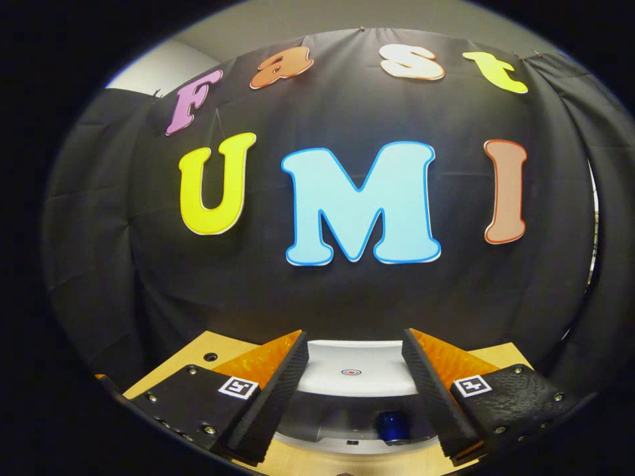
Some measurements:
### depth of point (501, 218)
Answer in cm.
Approximately 35.0 cm.

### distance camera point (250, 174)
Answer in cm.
Roughly 49.8 cm.

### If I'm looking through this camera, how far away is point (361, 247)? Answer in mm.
Point (361, 247) sits about 435 mm away.

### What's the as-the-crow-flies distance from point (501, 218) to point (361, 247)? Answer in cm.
That's roughly 35.3 cm.

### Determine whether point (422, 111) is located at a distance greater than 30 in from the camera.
no

